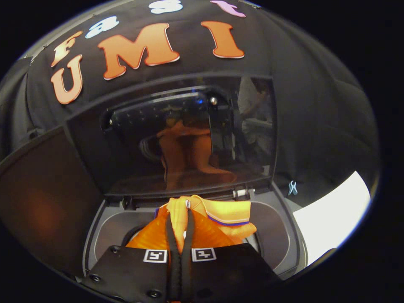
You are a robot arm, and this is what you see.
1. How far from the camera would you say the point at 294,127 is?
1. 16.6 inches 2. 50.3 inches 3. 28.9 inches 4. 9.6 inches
3.
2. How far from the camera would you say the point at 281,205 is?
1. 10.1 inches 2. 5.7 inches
1.
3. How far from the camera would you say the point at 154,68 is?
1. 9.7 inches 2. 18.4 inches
2.
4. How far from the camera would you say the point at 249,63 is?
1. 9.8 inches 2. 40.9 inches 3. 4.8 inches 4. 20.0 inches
4.
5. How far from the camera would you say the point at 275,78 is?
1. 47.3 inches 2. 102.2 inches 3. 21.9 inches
3.
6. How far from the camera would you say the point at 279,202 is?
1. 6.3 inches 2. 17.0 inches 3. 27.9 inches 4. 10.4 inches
4.
